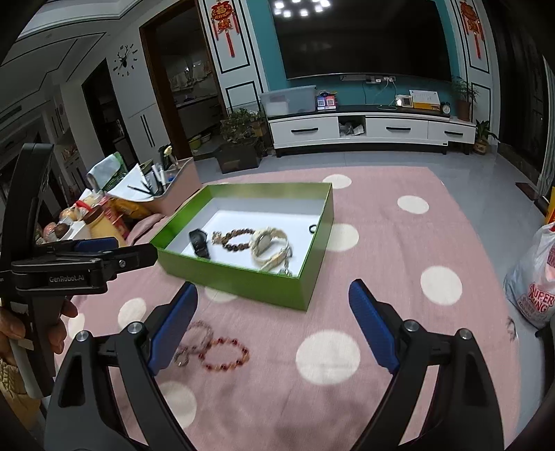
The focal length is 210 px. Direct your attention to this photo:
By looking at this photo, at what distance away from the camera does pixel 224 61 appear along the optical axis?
1647 millimetres

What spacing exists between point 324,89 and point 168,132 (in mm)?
1960

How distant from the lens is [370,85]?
1.540 metres

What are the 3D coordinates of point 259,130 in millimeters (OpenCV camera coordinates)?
(-147, -908, 1912)

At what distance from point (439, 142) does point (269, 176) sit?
6.004 ft

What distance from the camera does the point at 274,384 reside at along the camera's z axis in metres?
0.186

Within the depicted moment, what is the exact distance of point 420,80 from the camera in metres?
1.313

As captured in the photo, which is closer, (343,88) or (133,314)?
(133,314)

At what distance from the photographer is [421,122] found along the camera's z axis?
135.4cm

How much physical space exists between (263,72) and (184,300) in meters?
2.194

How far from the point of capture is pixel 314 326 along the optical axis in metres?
0.237

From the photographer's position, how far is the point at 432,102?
1.381 meters

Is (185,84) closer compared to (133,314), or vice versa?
(133,314)

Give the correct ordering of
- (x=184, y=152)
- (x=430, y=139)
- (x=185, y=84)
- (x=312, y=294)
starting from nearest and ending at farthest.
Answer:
(x=312, y=294), (x=430, y=139), (x=184, y=152), (x=185, y=84)

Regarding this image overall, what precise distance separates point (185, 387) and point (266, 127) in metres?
2.129

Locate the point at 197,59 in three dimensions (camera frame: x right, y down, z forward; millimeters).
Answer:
(-1463, -3160, 2968)

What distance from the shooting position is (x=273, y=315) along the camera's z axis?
262mm

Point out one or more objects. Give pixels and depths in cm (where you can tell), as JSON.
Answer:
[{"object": "red bead bracelet", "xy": [224, 354]}, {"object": "plastic bag", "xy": [534, 278]}, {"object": "green box", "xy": [243, 281], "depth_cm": 25.6}]
